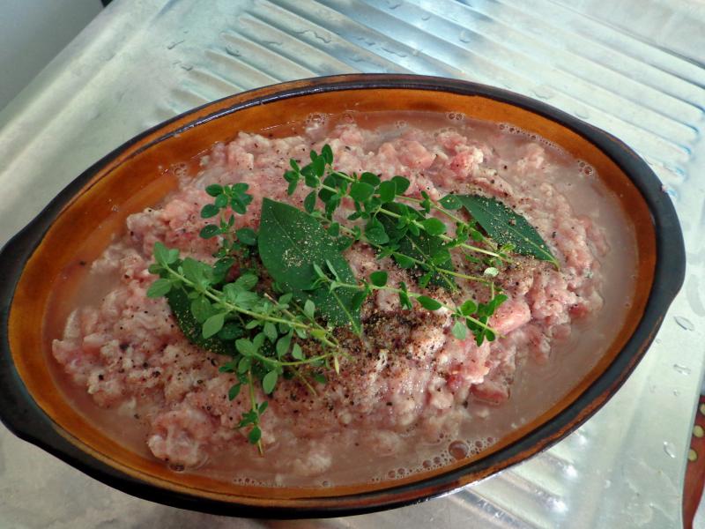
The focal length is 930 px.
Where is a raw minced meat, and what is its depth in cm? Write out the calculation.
Location: (392, 339)
Edge pixels: (66, 370), (604, 242)
Span in the image = sqrt((604 - 66)^2 + (370 - 242)^2) = 553 px
Physical span ≈ 23.7 cm
Depth = focal length * physical span / span in the image = 930 * 23.7 / 553 = 39.9 cm
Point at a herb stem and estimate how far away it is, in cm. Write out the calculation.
Location: (421, 227)
Edge pixels: (321, 183), (504, 259)
Span in the image = sqrt((504 - 321)^2 + (259 - 183)^2) = 198 px
Physical span ≈ 8.4 cm
Depth = focal length * physical span / span in the image = 930 * 8.4 / 198 = 39.5 cm
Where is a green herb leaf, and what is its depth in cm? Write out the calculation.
Location: (299, 258)
Edge pixels: (262, 204), (359, 332)
Span in the image = sqrt((359 - 262)^2 + (332 - 204)^2) = 161 px
Physical span ≈ 6.8 cm
Depth = focal length * physical span / span in the image = 930 * 6.8 / 161 = 39.3 cm
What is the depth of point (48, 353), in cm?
40.3
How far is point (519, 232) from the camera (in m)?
0.42
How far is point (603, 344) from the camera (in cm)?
41.2
